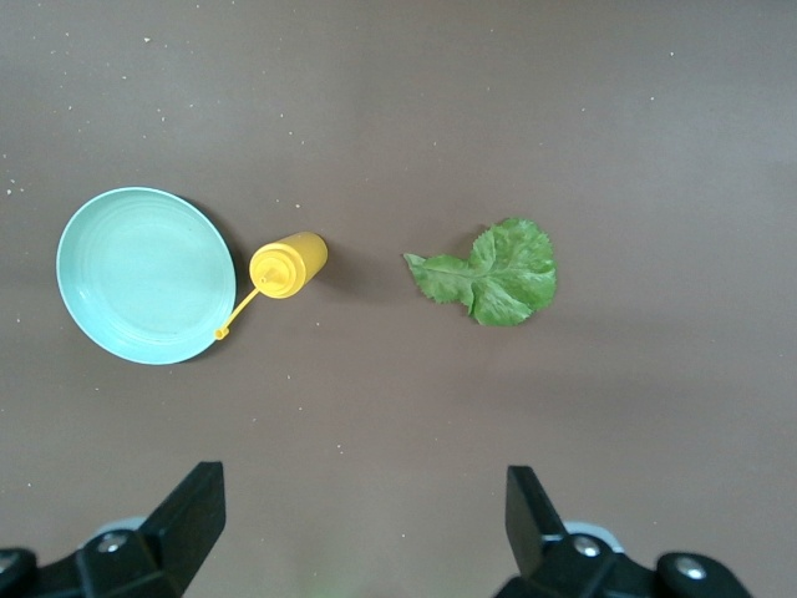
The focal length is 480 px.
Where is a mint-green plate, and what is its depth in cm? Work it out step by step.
Location: (145, 270)
Edges: (66, 228), (223, 321)
Apparent span = √((223 - 66)² + (321 - 228)²) = 182 px
True span ≈ 19.4 cm
Distance = focal length · true span / apparent span = 480 · 19.4 / 182 = 51.2 cm
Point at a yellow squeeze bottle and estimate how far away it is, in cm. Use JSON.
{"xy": [283, 264], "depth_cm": 39.5}
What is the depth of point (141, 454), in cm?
60.4
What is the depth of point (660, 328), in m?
0.56
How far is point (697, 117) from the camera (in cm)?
50.4
